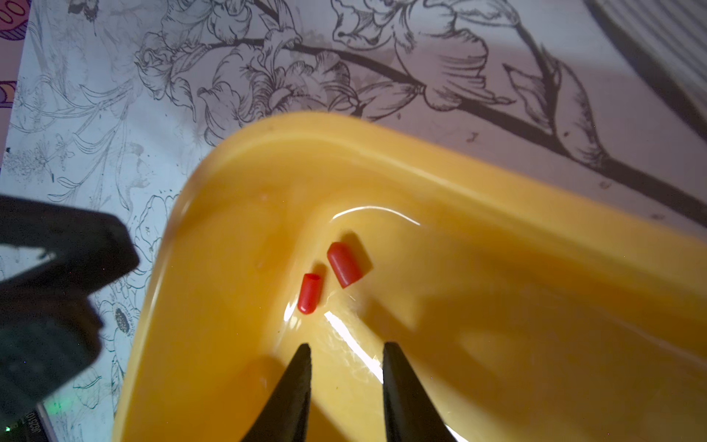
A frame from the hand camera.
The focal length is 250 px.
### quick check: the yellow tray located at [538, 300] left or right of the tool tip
Right.

